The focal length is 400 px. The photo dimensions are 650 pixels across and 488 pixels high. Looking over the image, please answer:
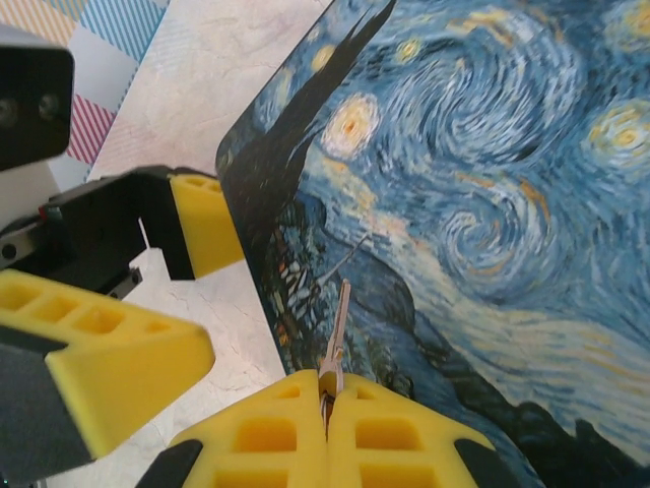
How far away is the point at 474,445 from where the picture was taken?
61mm

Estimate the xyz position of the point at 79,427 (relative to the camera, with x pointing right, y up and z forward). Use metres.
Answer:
(-0.062, -0.047, 0.101)

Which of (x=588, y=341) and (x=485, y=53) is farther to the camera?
(x=485, y=53)

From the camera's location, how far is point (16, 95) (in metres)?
0.133

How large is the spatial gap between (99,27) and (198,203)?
52.4 cm

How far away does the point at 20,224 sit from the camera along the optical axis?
0.503ft

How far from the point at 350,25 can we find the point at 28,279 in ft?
0.445

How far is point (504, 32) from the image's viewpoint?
0.104 meters

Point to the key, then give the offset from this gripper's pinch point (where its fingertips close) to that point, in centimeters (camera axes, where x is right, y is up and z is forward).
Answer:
(338, 325), offset (0.3, 1.3, 1.5)

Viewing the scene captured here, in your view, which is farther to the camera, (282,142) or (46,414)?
(282,142)

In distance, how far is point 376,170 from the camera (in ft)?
0.392

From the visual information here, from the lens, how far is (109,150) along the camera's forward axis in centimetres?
52.6

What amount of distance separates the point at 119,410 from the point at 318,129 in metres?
0.106

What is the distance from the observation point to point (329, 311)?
11.6cm

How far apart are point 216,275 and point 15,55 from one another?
0.600 ft

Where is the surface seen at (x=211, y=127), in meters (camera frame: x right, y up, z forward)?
(-0.098, 0.106, 0.359)

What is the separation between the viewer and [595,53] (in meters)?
0.088

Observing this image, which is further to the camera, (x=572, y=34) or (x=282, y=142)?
(x=282, y=142)
